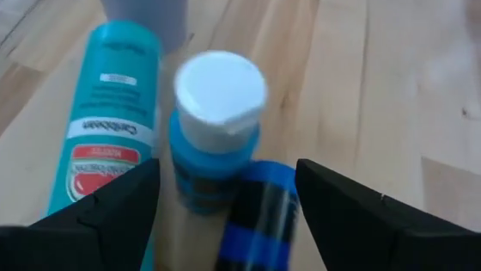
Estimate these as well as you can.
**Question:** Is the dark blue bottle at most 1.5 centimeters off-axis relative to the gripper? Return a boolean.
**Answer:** false

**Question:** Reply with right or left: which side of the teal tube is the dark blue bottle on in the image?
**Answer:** right

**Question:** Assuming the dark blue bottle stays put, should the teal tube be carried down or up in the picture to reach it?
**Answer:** down

